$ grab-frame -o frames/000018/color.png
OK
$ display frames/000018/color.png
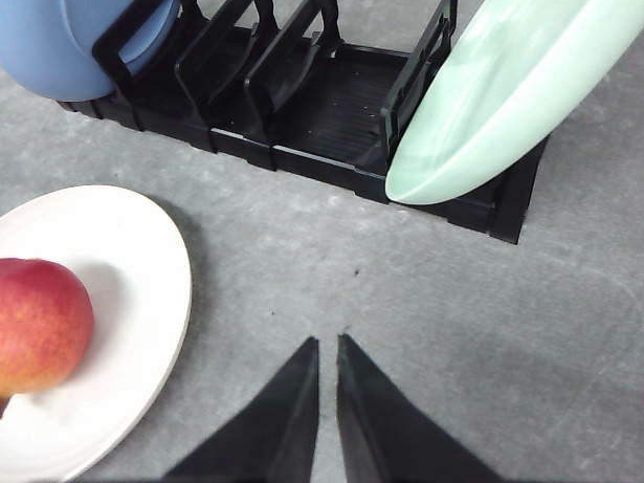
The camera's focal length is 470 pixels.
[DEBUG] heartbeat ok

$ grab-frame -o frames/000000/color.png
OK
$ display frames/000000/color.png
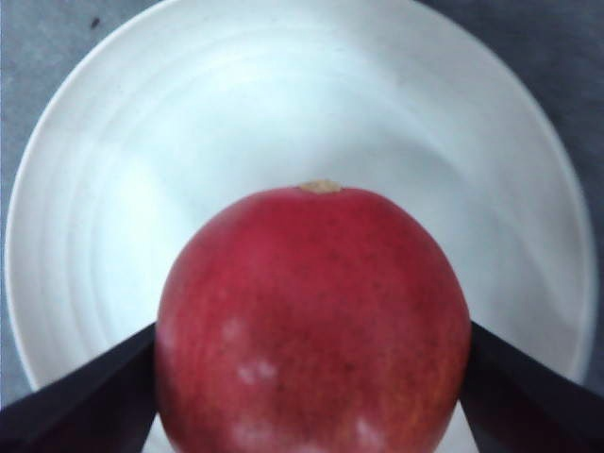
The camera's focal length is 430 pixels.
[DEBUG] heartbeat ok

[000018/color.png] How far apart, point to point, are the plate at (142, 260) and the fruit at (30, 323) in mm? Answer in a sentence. The real-world distance between the plate at (142, 260) and the fruit at (30, 323) is approximately 86 mm.
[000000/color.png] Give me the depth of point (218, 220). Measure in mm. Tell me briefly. From the lens, point (218, 220) is about 101 mm away.
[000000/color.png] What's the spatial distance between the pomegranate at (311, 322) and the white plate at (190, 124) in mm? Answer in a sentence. Between the pomegranate at (311, 322) and the white plate at (190, 124), the distance is 116 mm.
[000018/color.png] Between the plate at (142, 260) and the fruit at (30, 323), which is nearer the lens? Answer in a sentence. Of the fruit at (30, 323) and the plate at (142, 260), the shallower in depth is the fruit.
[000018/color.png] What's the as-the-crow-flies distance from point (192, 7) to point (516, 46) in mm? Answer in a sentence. The vector from point (192, 7) to point (516, 46) has a length of 266 mm.
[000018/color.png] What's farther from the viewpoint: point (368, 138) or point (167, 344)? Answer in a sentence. Out of point (368, 138) and point (167, 344), the one further from the camera is point (368, 138).
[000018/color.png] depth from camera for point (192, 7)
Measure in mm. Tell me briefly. Point (192, 7) is at a depth of 391 mm.
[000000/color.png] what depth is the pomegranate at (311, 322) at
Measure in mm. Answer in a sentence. The camera sees the pomegranate at (311, 322) at a depth of 81 mm.
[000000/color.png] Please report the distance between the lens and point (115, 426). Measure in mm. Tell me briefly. Point (115, 426) sits 80 mm from the camera.
